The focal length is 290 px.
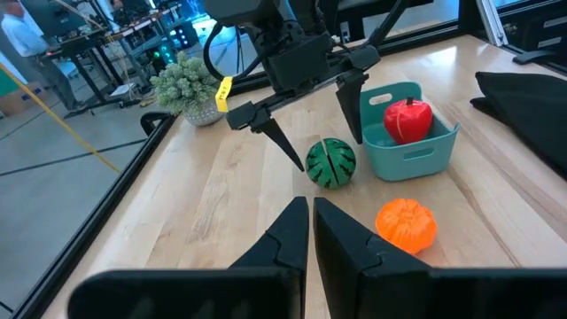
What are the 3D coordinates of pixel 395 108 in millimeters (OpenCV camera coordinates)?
(144, -70, 375)

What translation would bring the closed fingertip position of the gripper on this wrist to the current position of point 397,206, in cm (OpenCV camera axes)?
(9.5, 2.3, 16.0)

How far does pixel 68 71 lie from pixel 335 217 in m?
5.423

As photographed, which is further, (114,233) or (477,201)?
(114,233)

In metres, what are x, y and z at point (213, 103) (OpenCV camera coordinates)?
(-0.151, -0.122, 0.596)

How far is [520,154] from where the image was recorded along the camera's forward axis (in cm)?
32.6

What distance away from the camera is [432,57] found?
602 millimetres

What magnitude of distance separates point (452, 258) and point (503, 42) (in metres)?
0.526

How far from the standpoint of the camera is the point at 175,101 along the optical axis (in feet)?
1.864

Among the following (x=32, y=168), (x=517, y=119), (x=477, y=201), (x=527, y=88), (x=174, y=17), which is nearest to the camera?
(x=477, y=201)

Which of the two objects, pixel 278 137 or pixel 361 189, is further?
pixel 361 189

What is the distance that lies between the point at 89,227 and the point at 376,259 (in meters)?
0.480

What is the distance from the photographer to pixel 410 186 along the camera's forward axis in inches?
13.16

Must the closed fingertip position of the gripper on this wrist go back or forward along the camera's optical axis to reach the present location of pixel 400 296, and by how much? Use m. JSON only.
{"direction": "back", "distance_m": 0.066}

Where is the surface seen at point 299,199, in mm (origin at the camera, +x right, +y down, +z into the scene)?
(5, 14, 105)

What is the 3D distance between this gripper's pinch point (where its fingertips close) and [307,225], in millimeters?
28

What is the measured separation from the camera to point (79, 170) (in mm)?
2825

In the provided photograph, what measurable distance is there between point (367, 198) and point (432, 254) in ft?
0.313

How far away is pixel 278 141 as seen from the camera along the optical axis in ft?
1.076

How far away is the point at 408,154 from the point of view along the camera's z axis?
320 millimetres

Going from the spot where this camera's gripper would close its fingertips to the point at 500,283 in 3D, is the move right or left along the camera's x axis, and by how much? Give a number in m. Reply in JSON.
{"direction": "right", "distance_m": 0.017}

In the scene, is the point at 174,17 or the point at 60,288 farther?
the point at 174,17

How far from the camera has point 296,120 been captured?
21.37 inches

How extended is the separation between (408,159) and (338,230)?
0.278m

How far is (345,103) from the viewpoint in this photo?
0.328 metres

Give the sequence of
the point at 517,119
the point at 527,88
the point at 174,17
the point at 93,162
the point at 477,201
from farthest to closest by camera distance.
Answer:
1. the point at 174,17
2. the point at 93,162
3. the point at 527,88
4. the point at 517,119
5. the point at 477,201

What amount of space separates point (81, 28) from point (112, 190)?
169.53 inches
